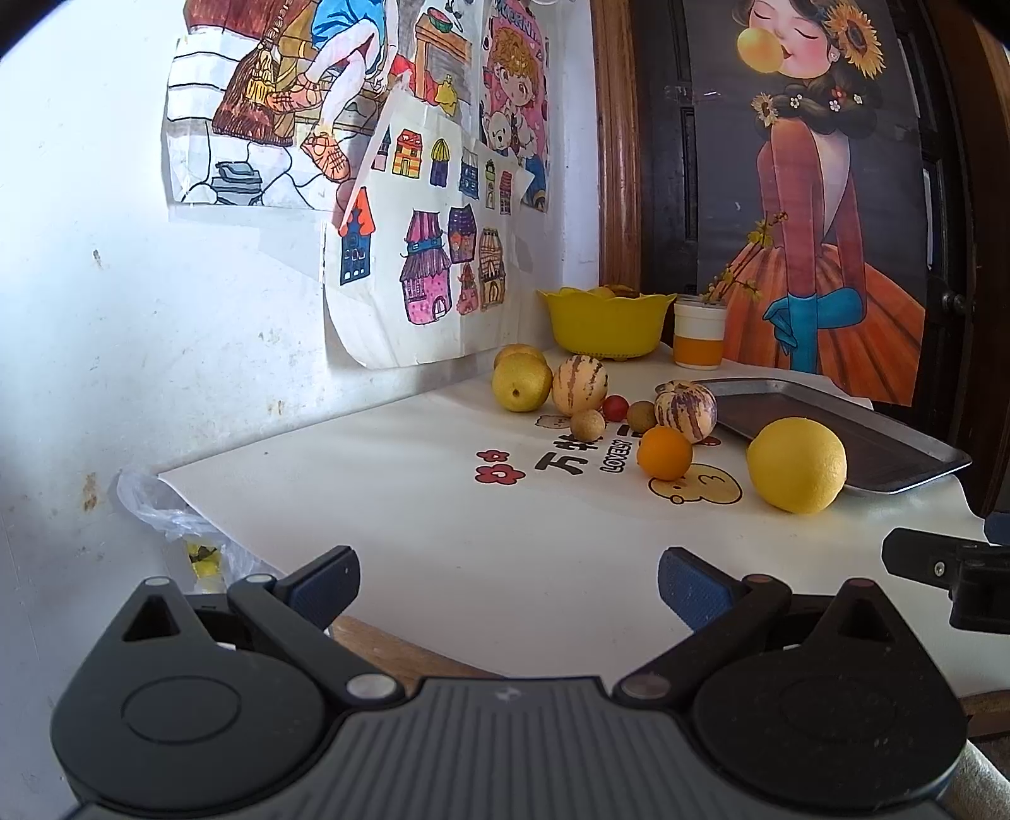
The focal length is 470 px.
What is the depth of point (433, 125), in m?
0.378
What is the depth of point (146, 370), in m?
0.198
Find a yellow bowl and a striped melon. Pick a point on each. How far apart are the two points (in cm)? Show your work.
Yellow bowl: at (618, 328), depth: about 63.7 cm
Striped melon: at (580, 380), depth: about 38.6 cm
Difference across the image: about 14.3 cm
Depth difference = 63.7 - 38.6 = 25.1 cm
Total distance = sqrt(difference across the image^2 + depth difference^2) = sqrt(14.3^2 + 25.1^2) = 28.9 cm
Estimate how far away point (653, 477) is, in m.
0.285
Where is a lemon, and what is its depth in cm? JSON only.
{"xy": [797, 468], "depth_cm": 21.8}
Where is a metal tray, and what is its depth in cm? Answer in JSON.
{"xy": [892, 456], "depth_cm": 30.1}
